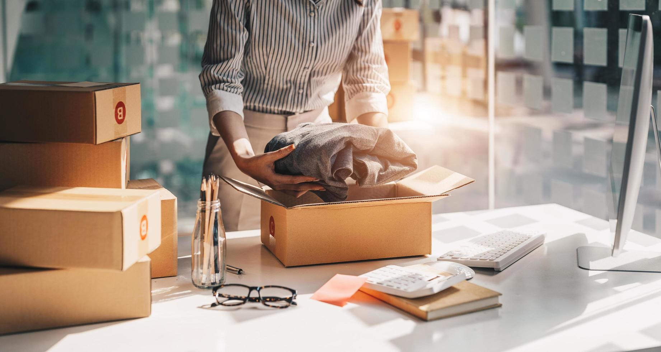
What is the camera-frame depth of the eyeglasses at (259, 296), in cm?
96.5
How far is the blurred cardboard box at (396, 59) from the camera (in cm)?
253.5
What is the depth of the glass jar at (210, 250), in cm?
100.4
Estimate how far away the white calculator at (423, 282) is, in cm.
95.4
